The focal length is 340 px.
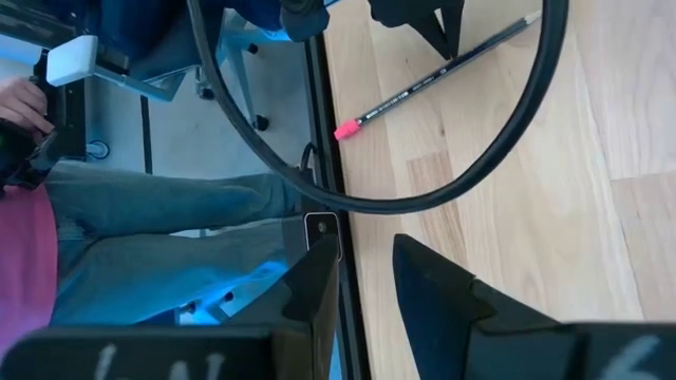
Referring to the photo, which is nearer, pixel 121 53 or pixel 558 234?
pixel 558 234

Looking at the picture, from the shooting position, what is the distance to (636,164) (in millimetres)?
205

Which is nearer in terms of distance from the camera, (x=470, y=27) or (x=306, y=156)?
(x=470, y=27)

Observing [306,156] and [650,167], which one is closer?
[650,167]

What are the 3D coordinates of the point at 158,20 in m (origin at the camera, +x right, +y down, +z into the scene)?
(-0.512, -0.495, 0.983)

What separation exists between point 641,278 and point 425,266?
206mm

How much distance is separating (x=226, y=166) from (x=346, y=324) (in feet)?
4.26

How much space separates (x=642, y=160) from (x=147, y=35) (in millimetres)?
1171

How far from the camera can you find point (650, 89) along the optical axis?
203 millimetres

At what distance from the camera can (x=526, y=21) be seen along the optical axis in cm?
23.8

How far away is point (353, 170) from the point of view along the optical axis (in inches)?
12.25

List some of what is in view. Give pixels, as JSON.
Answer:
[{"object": "black cable", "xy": [424, 200]}]

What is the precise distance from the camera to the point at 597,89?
0.22 m

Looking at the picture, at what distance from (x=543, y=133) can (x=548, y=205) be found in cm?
4.9

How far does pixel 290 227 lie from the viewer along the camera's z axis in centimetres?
27.4

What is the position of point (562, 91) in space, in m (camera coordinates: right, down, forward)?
(0.153, -0.067, 0.227)

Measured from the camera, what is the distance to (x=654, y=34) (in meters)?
0.20

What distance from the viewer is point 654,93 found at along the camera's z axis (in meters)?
0.20
